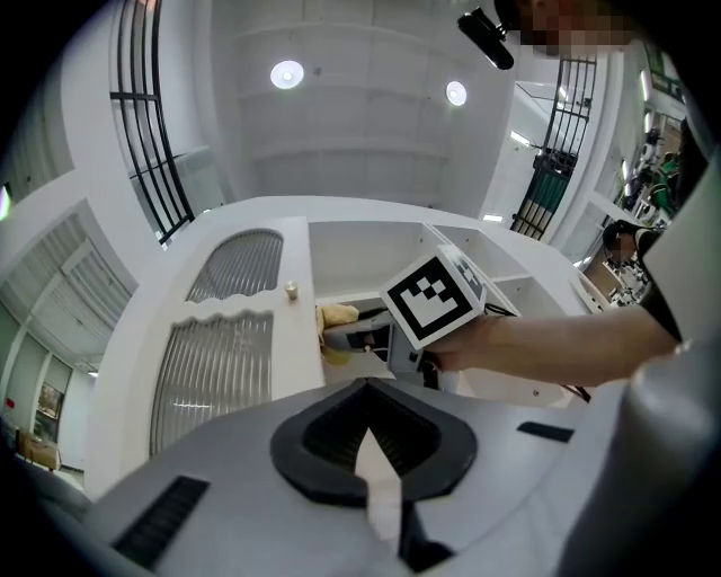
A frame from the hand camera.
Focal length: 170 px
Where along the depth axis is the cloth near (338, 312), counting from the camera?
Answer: about 227 mm
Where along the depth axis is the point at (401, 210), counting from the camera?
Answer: about 1372 mm
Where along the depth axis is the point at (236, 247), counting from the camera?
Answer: about 338 mm
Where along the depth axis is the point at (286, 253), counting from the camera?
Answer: about 324 mm
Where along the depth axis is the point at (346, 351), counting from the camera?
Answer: about 205 mm
